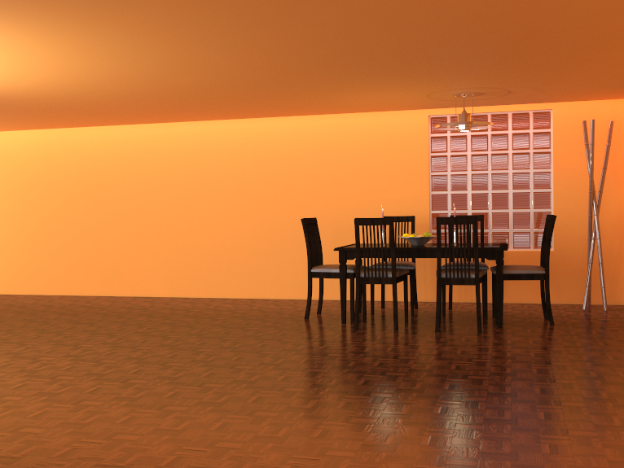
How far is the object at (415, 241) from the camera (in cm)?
559.7
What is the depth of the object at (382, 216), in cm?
558.3
